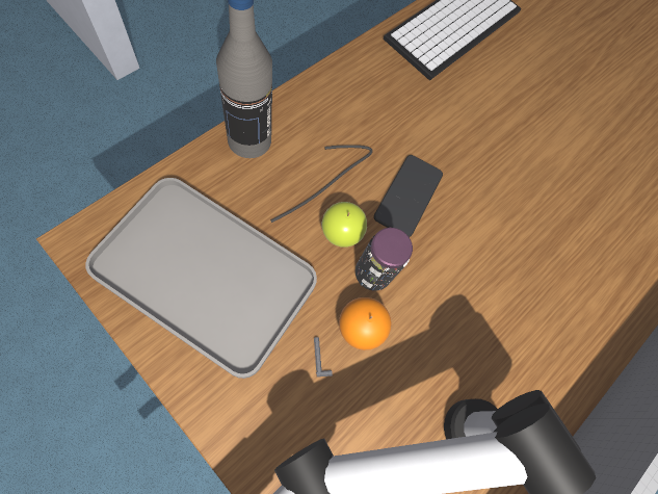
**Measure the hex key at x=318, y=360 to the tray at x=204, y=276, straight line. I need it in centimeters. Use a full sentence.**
The segment joining the hex key at x=318, y=360 and the tray at x=204, y=276 has a length of 21.6 cm.

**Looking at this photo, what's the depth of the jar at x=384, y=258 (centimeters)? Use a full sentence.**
From where the picture was taken, the jar at x=384, y=258 is about 60.9 cm away.

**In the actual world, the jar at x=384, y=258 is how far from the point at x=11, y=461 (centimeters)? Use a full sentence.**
Measured in 3D, the distance from the jar at x=384, y=258 to the point at x=11, y=461 is 129.8 cm.

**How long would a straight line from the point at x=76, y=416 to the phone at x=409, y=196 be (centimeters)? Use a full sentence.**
distance from the point at x=76, y=416 to the phone at x=409, y=196 is roughly 118.1 cm

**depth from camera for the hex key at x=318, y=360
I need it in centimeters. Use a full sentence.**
Judging by eye, the hex key at x=318, y=360 is 66.8 cm from the camera.

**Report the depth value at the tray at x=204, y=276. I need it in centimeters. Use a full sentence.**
From the viewpoint of this photo, the tray at x=204, y=276 is 69.5 cm away.

